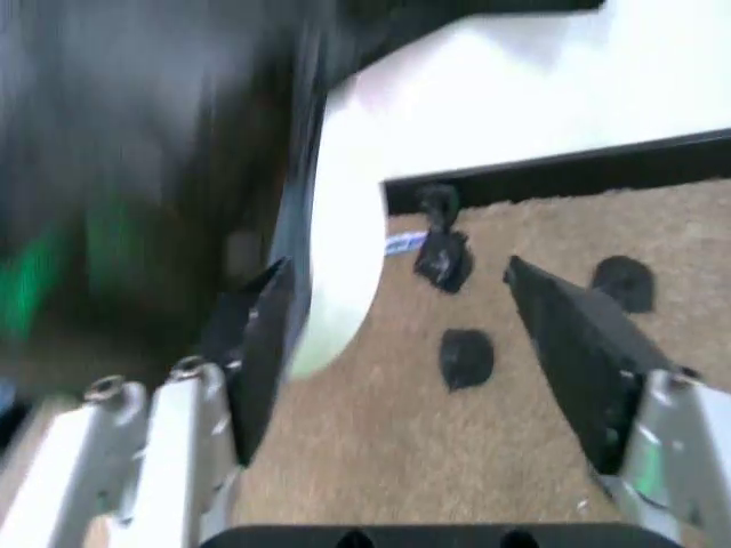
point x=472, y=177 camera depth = 51.7 cm.
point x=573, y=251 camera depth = 44.5 cm.
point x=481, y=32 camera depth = 41.0 cm.
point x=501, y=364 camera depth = 41.1 cm.
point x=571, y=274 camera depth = 43.1 cm.
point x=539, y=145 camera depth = 47.0 cm.
